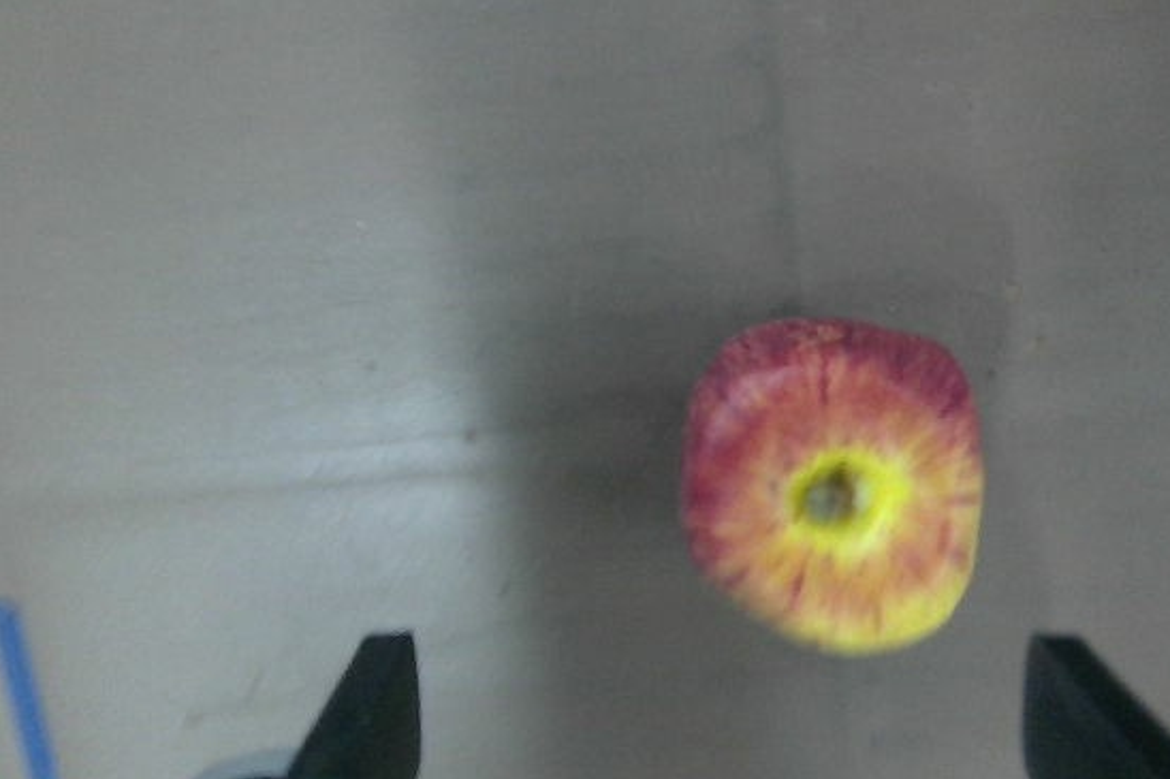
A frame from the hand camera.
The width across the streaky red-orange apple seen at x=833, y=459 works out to 4.8 cm.
